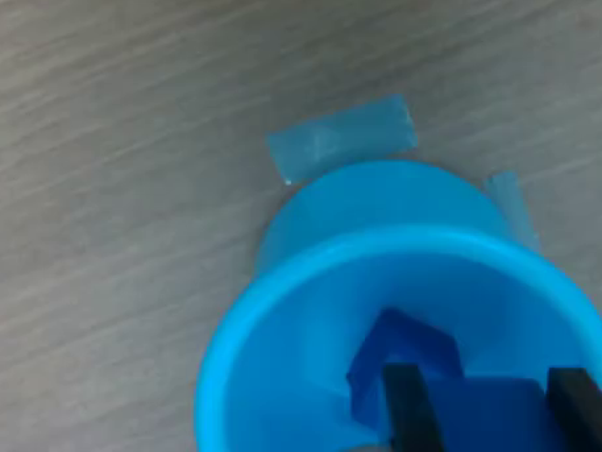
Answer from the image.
**Question:** From this photo, how wide is the light blue tape strip @ (x=373, y=129)?
**Answer:** Roughly 16 mm.

**Question:** Estimate the camera's range to the blue bin @ (x=391, y=233).
**Answer:** Roughly 178 mm.

**Question:** Tell me the distance from the viewpoint to the light blue tape strip @ (x=373, y=129).
**Answer:** Roughly 246 mm.

**Question:** How long would a straight line from the light blue tape strip @ (x=373, y=129) to the blue bin @ (x=391, y=233) be?
**Answer:** Roughly 72 mm.

**Question:** Along its longest axis, how long is the light blue tape strip @ (x=373, y=129)?
**Answer:** Roughly 44 mm.

